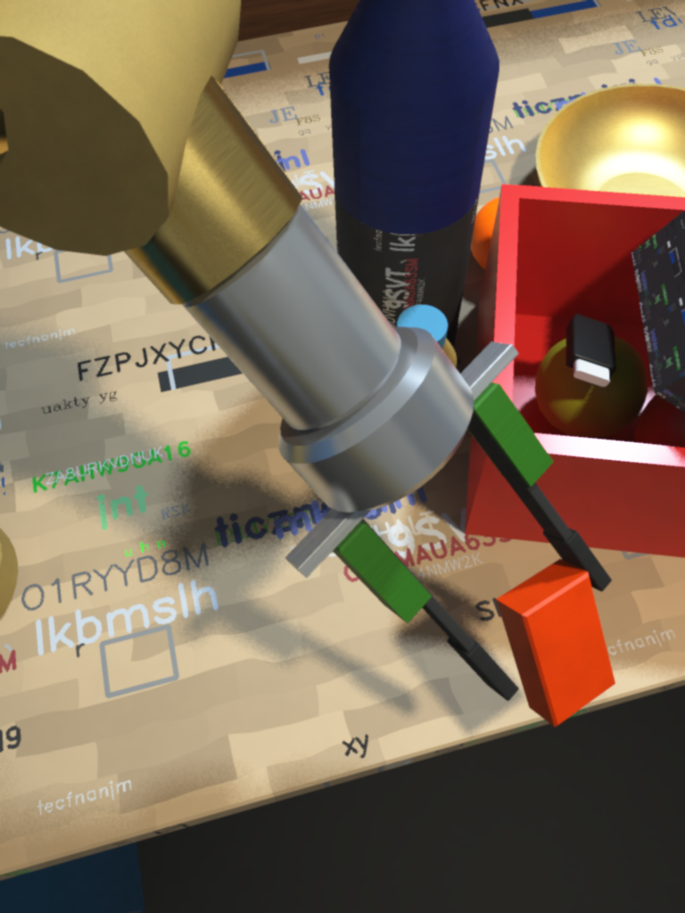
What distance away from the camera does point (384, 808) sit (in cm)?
109.1

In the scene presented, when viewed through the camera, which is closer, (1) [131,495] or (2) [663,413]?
(2) [663,413]

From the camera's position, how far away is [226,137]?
23.9cm

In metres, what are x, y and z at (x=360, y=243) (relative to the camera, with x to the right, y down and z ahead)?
(0.011, -0.128, 0.478)

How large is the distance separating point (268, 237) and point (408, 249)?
234 mm

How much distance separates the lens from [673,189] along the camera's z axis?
676 millimetres

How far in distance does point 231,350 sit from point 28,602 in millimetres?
325

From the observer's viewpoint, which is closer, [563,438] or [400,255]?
[563,438]

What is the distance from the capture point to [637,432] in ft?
1.708

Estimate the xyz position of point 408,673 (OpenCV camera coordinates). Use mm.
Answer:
(41, 134, 491)

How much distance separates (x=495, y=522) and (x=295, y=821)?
0.751 m

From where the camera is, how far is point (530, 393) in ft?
1.912

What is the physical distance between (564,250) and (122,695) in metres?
0.415

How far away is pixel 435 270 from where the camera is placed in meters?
0.489

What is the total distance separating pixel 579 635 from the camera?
371mm

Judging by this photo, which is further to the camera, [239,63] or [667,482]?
[239,63]

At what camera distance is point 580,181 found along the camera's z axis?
2.230 ft
